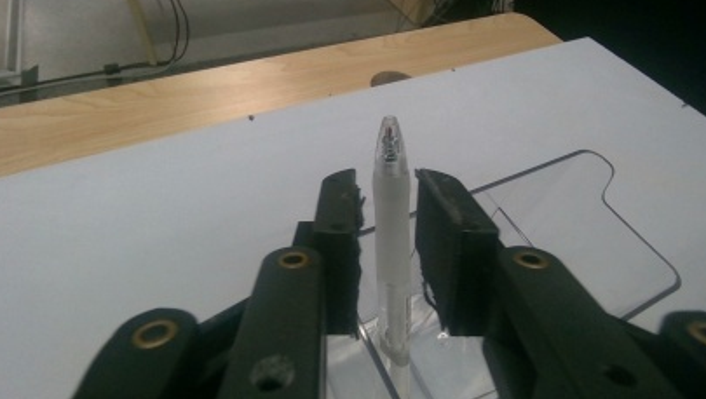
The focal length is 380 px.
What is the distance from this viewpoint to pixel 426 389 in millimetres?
192

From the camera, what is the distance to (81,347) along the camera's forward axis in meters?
0.187

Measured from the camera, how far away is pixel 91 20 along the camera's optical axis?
1531 mm

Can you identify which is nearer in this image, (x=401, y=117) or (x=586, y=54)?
(x=401, y=117)

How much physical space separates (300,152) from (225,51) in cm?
139.4

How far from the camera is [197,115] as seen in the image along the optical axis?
0.322 metres

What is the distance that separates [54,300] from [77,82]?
1.443 meters

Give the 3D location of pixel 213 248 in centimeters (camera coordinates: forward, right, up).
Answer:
(22.7, -8.4, -2.9)

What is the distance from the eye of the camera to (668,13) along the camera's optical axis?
1.859 feet

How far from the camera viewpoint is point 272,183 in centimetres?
26.2

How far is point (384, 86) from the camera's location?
34.1 centimetres

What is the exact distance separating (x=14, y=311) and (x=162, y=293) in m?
0.072

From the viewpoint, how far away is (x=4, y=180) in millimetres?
240

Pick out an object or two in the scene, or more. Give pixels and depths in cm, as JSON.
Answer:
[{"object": "translucent pen", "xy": [393, 223], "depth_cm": 9.6}]

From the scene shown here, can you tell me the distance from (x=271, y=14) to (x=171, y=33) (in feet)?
1.437

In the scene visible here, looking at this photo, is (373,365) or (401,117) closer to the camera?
(373,365)

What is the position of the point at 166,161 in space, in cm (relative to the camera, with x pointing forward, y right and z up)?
(26.4, -13.1, 2.7)

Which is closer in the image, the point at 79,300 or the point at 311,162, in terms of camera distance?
the point at 79,300
